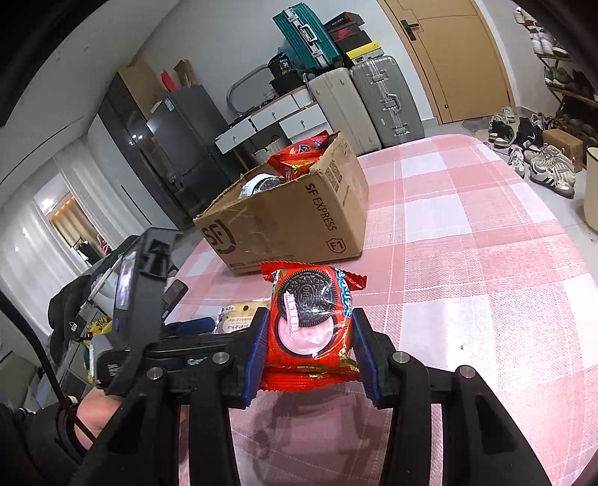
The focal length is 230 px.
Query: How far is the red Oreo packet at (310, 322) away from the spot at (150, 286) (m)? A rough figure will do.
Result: 0.12 m.
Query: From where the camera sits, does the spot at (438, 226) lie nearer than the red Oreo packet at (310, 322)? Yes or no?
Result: No.
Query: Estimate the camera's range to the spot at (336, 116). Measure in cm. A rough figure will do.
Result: 171 cm.
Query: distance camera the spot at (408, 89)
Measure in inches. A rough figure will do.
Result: 53 in.
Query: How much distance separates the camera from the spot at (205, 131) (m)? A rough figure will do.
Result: 2.15 m.
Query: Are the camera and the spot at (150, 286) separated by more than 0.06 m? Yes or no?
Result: Yes.
